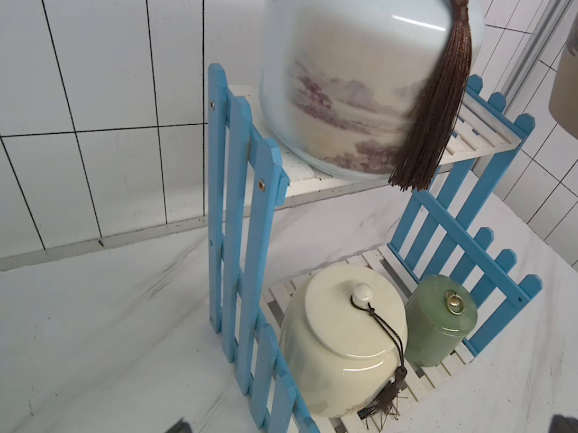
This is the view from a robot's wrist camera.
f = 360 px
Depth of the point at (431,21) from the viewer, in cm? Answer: That's 15.4 cm.
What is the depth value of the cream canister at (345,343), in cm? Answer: I'd say 29.7 cm.
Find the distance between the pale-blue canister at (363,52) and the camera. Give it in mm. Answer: Maybe 162 mm.
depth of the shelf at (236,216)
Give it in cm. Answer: Around 27.5 cm.
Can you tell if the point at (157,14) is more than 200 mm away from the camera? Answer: yes
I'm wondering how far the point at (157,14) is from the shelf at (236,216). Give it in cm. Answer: roughly 23.5 cm
